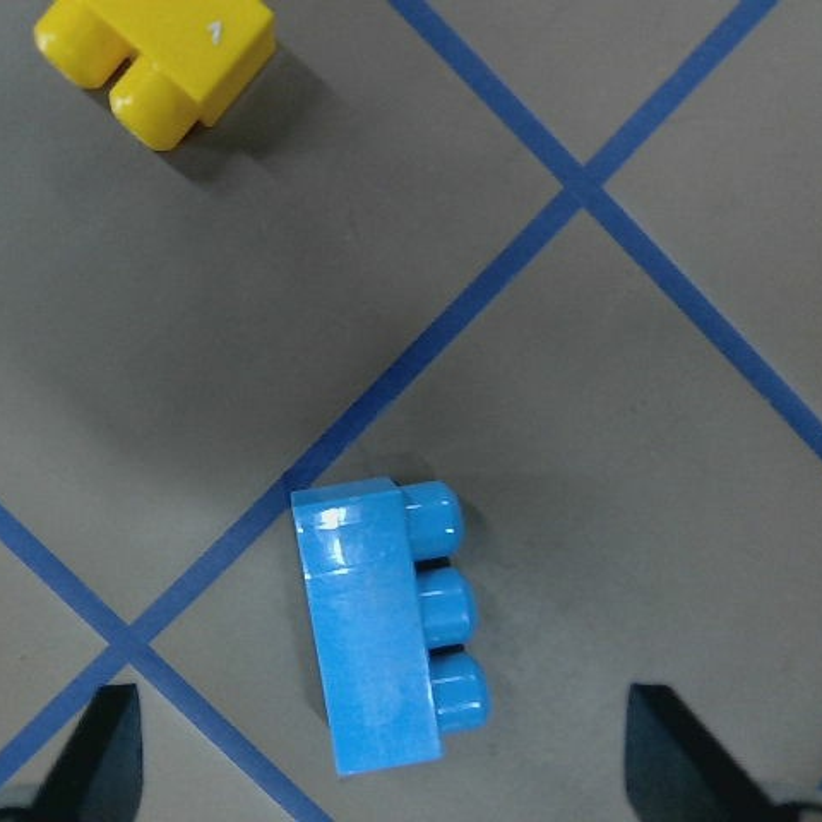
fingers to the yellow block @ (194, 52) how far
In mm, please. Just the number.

204

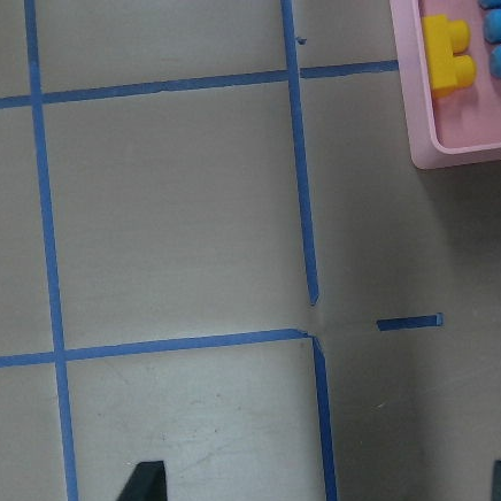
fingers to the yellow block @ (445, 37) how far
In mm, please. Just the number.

416

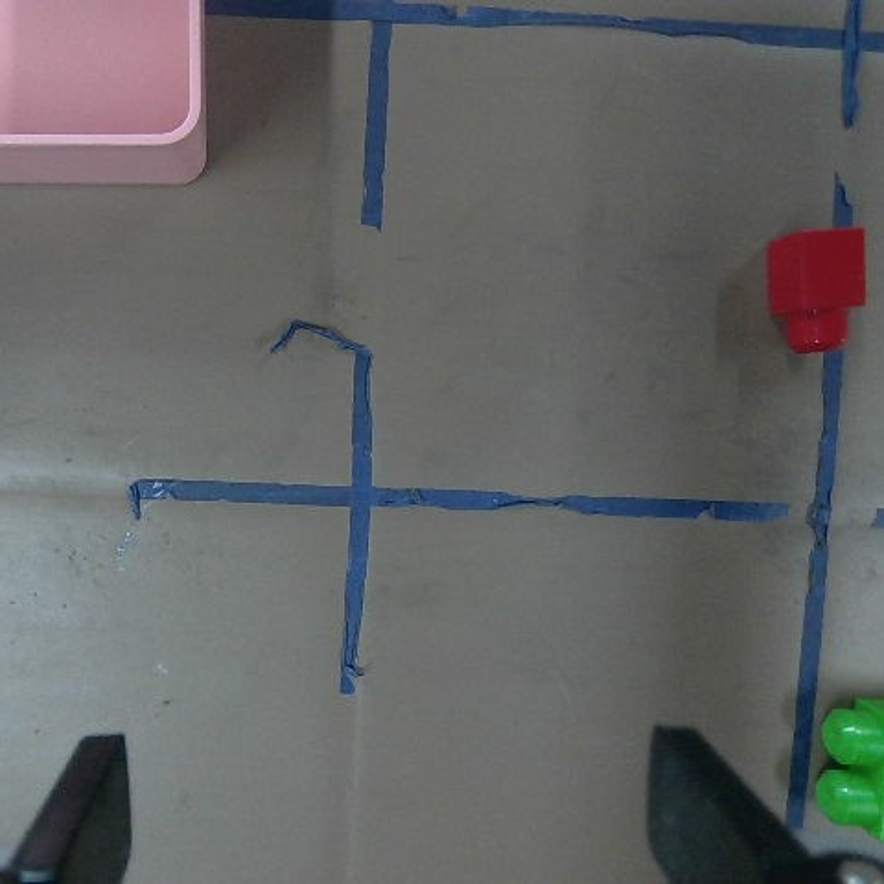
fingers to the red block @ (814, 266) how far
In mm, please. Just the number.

356

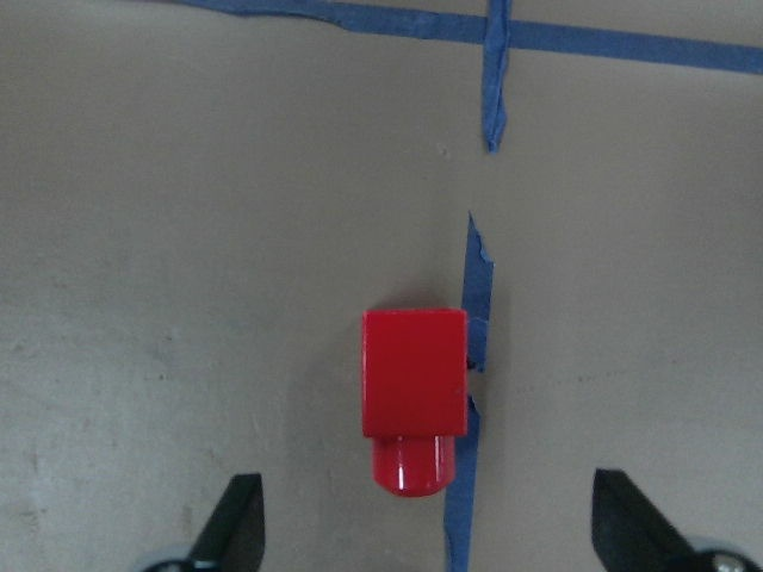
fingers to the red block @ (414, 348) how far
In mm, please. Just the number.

39

